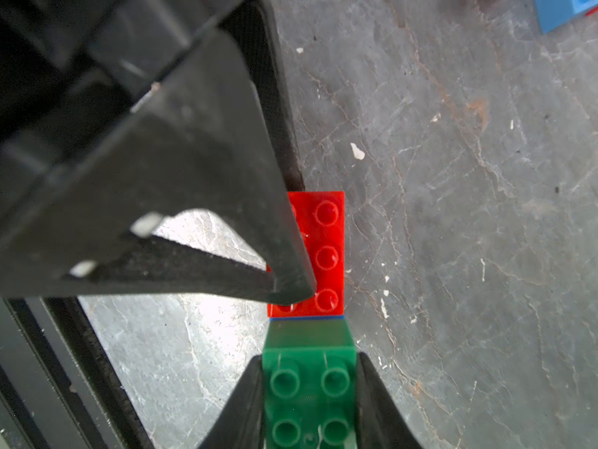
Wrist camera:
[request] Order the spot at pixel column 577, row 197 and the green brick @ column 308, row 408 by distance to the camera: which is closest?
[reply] green brick @ column 308, row 408
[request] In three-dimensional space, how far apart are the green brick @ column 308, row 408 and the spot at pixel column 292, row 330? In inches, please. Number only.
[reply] 0.9
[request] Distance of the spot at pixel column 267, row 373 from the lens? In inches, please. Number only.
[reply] 3.3
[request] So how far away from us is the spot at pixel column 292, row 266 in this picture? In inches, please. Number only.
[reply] 2.8
